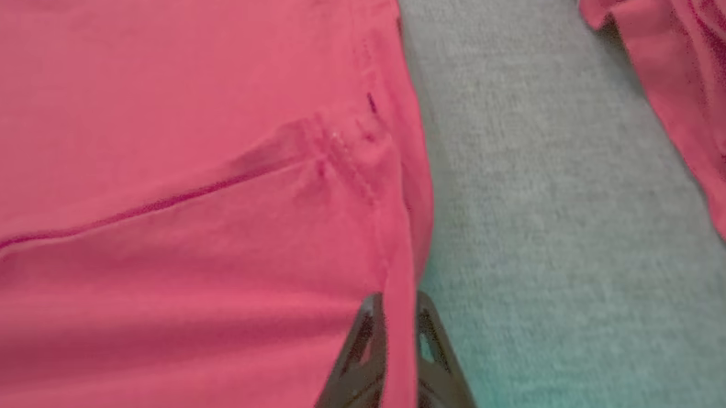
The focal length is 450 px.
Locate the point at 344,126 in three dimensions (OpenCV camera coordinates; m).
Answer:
(-0.005, -0.021, 0.133)

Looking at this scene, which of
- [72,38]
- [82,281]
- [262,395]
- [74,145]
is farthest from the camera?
[72,38]

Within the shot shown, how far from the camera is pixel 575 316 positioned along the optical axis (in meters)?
0.11

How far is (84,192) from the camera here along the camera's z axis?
138 mm

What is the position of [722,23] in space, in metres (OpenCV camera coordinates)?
(0.097, -0.049, 0.122)

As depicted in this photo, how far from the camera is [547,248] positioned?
11.6cm

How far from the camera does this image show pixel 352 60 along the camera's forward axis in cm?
15.5

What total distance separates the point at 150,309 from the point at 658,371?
0.401ft

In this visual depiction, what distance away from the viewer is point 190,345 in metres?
0.11

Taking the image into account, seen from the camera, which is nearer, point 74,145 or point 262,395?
point 262,395

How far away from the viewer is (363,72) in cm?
15.0

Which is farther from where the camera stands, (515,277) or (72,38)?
(72,38)

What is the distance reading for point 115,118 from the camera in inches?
6.10

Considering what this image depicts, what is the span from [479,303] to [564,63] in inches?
3.76

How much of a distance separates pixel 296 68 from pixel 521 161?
0.08 meters

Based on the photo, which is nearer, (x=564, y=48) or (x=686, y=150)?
(x=686, y=150)

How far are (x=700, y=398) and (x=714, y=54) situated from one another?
93 millimetres

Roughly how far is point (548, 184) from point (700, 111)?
2.04 inches

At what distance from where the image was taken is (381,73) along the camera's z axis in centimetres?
14.7

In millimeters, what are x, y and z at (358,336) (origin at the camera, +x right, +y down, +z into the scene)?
(-1, 26, 86)

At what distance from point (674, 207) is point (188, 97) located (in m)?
0.15

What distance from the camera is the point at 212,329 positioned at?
0.11 m

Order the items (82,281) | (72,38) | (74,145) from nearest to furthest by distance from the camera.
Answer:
(82,281)
(74,145)
(72,38)
